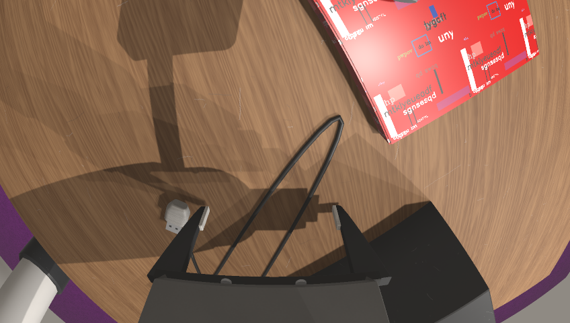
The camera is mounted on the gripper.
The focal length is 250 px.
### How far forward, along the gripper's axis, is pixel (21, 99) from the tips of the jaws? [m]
0.005 metres more.

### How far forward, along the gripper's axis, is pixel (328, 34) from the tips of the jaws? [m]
0.005 metres more.

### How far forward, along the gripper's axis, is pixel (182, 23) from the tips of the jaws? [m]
0.005 metres more.

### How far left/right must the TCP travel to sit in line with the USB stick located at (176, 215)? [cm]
Estimate: 6.7 centimetres left.

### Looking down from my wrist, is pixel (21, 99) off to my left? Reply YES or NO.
YES

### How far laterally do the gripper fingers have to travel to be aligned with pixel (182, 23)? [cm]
From here, 4.6 centimetres left.

